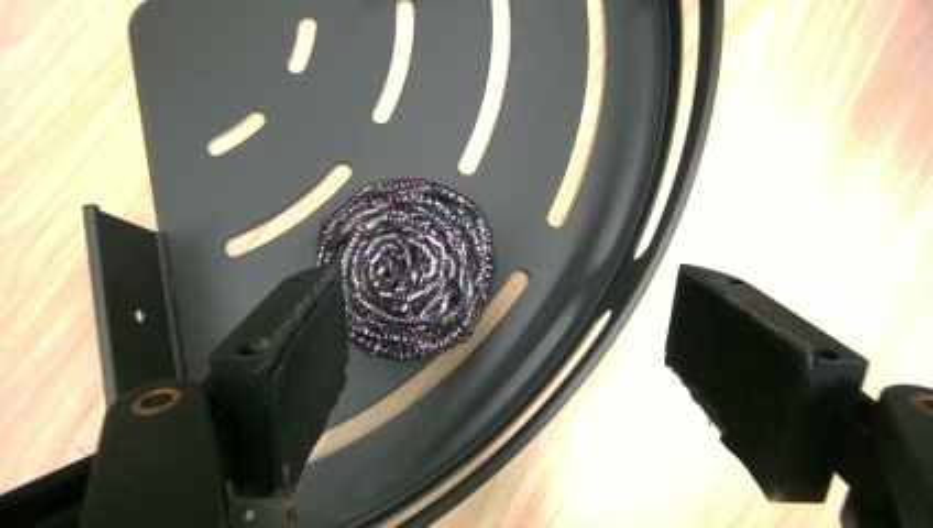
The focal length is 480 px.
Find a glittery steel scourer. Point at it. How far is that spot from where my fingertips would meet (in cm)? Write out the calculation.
Where the fingertips would meet: at (507, 296), depth ≈ 11.4 cm
Glittery steel scourer: at (405, 236), depth ≈ 14.3 cm
Ahead = object depth − fingertip depth = 14.3 − 11.4 = 2.9 cm
Right of the fingertips ≈ -2.8 cm
Down from the fingertips ≈ -1.6 cm
Total distance = √(ahead² + right² + down²) = √(2.9² + (-2.8)² + (-1.6)²) = 4.3 cm
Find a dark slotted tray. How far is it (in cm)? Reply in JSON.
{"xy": [212, 45], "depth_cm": 19.4}
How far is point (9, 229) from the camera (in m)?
0.181
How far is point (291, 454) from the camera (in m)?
0.072
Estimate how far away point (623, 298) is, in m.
0.166
